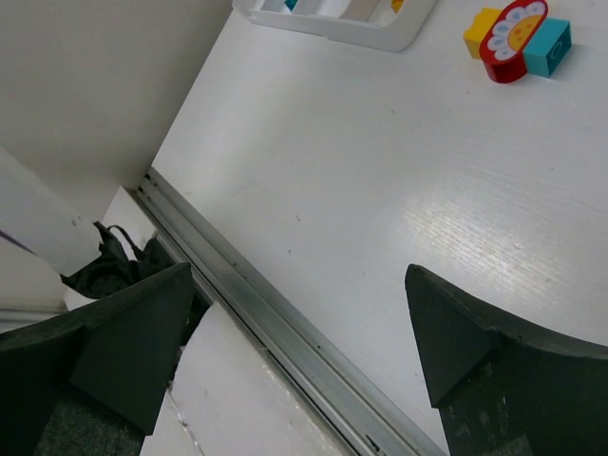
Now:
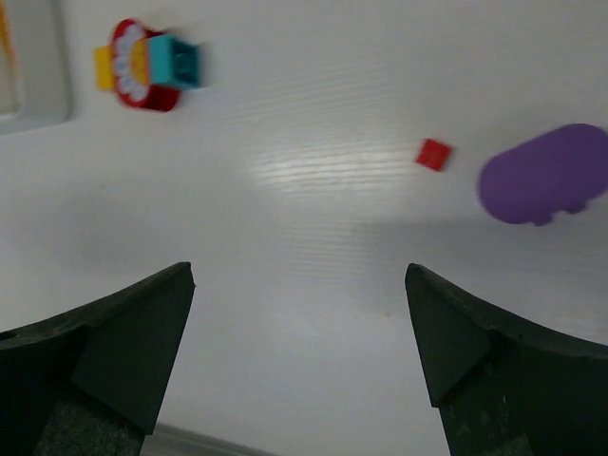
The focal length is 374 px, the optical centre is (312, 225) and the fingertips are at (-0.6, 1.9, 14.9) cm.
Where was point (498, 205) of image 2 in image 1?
out of view
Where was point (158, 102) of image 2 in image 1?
[506, 70]
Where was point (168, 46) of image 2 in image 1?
[561, 31]
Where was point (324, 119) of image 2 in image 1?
out of view
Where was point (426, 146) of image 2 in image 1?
out of view
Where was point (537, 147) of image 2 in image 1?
out of view
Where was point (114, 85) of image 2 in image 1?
[484, 39]
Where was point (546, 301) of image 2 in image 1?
out of view
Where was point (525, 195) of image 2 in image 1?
out of view
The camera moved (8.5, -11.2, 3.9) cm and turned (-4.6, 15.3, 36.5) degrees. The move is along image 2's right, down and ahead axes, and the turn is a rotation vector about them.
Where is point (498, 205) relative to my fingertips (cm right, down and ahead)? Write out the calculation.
In image 1: out of view, so can't triangulate
Depth by eye: about 19.1 cm
Right of the camera = (x - centre x) * depth / focal length = (498 - 312) * 19.1 / 374 = 9.5 cm
Down from the camera = (y - centre y) * depth / focal length = (205 - 225) * 19.1 / 374 = -1.0 cm
From the fingertips = (right, down, depth) - fingertips = (9.5, -1.0, 19.1) - (-0.6, 1.9, 14.9) = (10.1, -2.9, 4.2) cm
Would closing now pinch that exact spot? no
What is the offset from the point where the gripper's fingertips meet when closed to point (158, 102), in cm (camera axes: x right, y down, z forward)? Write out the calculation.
In image 1: (506, 70)
Lens distortion: small
With the camera's turn undone = (506, 70) rotated by (4.6, -15.3, -36.5) degrees = (272, -9)
Shift in x = 272 - 158 = 114 px
Pixels from centre = 272 - 312 = -40 px
Depth = (focal length * move right - pixels from centre * move ahead) / shift = (374 * 8.5 - (-40) * 3.9) / 114 = (3179 - (-156)) / 114 = 3335 / 114 = 29.3 cm
Right of the camera = (x - centre x) * depth / focal length = (158 - 312) * 29.3 / 374 = -12.1 cm
Down from the camera = (y - centre y) * depth / focal length = (102 - 225) * 29.3 / 374 = -9.6 cm
From the fingertips = (right, down, depth) - fingertips = (-12.1, -9.6, 29.3) - (-0.6, 1.9, 14.9) = (-11.5, -11.5, 14.4) cm
Would closing now pinch that exact spot? no
